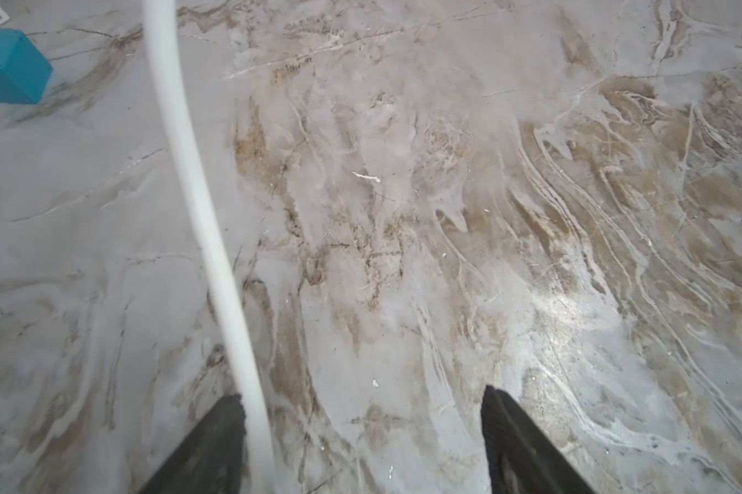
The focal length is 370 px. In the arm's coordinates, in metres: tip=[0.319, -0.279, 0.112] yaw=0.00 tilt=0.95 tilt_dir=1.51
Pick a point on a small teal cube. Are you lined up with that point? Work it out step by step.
Small teal cube: pixel (0, 62)
Spot straight below the gripper: (350, 409)
Error right in the picture ≈ -0.202 m
Error up in the picture ≈ 0.165 m
Picture right, in the arm's axes = (cos(yaw), sin(yaw)) = (cos(0.00), sin(0.00)) = (1.000, 0.000)
Picture up, in the arm's axes = (-sin(yaw), cos(yaw)) = (0.000, 1.000)
Move = error right × picture right + error up × picture up = -0.202 × (1.000, 0.000) + 0.165 × (0.000, 1.000) = (-0.202, 0.165) m
New position = tip + move = (0.319, -0.279) + (-0.202, 0.165) = (0.117, -0.114) m
Distance to move = √((-0.202)² + 0.165²) = 0.261 m
Lined up (within 0.02 m)? 0.261 ≥ 0.02, so no
